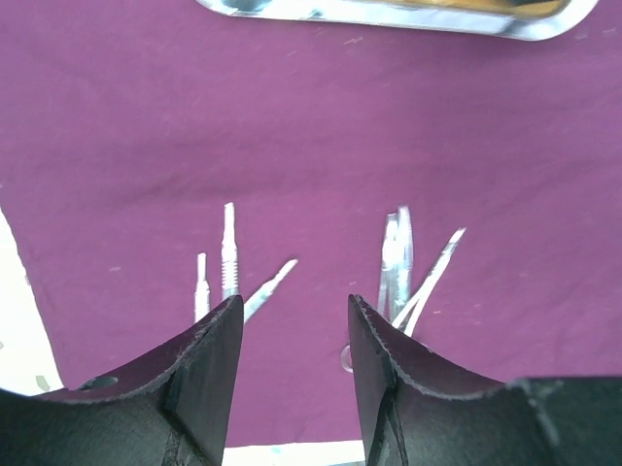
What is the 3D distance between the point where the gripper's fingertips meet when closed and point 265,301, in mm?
161

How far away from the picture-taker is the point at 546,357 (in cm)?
33.1

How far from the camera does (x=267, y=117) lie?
258 millimetres

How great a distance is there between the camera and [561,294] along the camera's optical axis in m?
0.311

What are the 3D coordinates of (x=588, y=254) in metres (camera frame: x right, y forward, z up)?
(0.217, 0.300, -0.015)

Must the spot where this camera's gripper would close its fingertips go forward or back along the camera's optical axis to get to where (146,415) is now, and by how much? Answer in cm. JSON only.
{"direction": "back", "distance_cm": 8.8}

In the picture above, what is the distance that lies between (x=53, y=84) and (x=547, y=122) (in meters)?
0.337

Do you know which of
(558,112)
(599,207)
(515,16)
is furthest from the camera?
(599,207)

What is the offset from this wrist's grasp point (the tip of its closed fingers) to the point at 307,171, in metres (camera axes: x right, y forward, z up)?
(0.001, 0.122, 0.071)

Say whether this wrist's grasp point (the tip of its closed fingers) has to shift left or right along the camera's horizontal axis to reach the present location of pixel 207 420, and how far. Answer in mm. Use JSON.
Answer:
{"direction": "left", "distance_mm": 19}

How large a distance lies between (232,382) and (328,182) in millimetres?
178

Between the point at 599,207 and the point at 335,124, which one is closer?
the point at 335,124

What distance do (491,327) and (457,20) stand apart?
0.236m

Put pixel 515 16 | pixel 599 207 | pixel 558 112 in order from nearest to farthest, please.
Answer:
pixel 515 16, pixel 558 112, pixel 599 207

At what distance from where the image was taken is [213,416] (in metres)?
0.099

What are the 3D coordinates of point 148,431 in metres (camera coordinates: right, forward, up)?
(-0.027, 0.060, -0.031)

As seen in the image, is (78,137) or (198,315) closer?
(78,137)

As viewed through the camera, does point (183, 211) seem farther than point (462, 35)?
Yes

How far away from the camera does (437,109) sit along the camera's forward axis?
0.260 metres

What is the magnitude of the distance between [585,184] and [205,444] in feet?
1.017

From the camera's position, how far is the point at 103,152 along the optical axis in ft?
0.854

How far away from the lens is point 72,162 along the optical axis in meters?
0.261

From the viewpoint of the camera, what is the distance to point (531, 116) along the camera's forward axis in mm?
263

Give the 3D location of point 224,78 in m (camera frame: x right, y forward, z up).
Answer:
(-0.061, 0.249, 0.104)

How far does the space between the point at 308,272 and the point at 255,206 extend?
2.60 inches

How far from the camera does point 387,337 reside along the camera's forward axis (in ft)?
0.323

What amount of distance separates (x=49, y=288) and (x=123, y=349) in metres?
0.074
